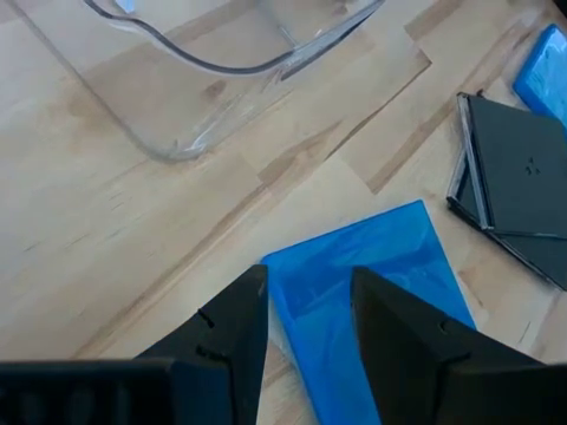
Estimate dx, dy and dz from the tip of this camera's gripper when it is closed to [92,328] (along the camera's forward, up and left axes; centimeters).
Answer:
(7.3, -3.6, 10.1)

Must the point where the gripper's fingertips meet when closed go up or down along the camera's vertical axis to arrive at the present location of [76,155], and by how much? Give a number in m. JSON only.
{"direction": "up", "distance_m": 0.051}

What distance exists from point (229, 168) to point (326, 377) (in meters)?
0.138

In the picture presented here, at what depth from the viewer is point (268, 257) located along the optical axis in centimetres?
23.0

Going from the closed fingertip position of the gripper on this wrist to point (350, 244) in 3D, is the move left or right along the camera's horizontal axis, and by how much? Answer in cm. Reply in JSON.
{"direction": "right", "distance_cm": 3.6}

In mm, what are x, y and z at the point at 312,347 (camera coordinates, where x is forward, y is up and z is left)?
(225, -80, -17)

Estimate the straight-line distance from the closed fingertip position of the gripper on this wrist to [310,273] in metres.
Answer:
0.131

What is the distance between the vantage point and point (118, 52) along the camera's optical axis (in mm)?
228

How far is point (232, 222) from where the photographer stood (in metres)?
0.228

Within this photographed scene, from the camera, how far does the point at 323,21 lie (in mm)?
308

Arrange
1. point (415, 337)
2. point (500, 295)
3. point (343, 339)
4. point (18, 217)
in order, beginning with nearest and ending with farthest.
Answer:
1. point (415, 337)
2. point (18, 217)
3. point (343, 339)
4. point (500, 295)

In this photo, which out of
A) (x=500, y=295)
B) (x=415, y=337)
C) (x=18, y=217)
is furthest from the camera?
(x=500, y=295)

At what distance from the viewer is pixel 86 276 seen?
0.616ft

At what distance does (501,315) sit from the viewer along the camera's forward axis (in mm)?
296

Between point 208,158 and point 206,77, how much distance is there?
58mm

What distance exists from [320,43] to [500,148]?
7.02 inches

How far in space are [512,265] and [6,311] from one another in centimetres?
34.8

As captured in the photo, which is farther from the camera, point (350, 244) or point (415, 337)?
point (350, 244)

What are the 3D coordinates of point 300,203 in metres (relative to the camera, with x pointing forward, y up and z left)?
(0.251, 0.006, -0.011)

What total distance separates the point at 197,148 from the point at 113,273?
0.288ft

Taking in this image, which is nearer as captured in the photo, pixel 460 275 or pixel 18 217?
pixel 18 217

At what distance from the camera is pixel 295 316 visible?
0.227 metres

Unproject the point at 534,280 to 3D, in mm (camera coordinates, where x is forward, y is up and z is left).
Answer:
(324, -57, -212)

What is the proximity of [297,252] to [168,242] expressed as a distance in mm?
78

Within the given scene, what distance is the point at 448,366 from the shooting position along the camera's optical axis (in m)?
0.058

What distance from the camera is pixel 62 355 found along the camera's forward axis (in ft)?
0.571

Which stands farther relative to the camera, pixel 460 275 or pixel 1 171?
pixel 460 275
